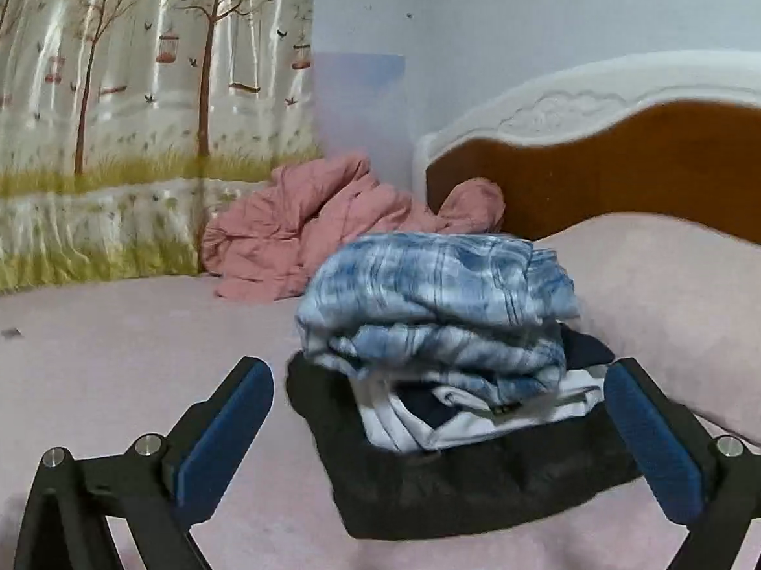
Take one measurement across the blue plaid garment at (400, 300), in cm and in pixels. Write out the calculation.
Real size ≈ 20.7 cm
Endpoints: (310, 283), (559, 332)
Apparent size = sqrt((559 - 310)^2 + (332 - 283)^2) = 254 px
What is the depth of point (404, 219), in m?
1.030
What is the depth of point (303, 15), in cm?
131.3
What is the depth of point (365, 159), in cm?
115.1
